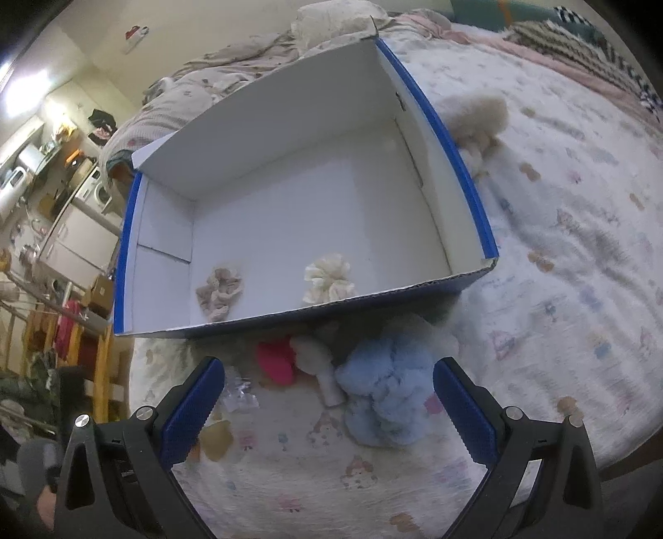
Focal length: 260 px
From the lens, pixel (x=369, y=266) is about 239 millimetres away.
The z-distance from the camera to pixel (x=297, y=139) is 277 millimetres.
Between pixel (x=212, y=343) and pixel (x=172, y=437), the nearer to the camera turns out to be pixel (x=172, y=437).
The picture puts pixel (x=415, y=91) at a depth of 127 millimetres.
